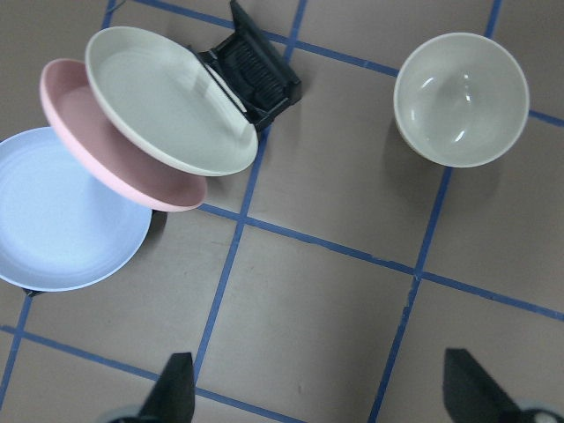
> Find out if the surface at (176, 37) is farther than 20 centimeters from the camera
Yes
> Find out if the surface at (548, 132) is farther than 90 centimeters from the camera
No
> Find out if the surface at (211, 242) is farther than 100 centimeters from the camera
No
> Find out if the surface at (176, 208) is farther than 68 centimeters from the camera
No
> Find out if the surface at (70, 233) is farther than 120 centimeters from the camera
No
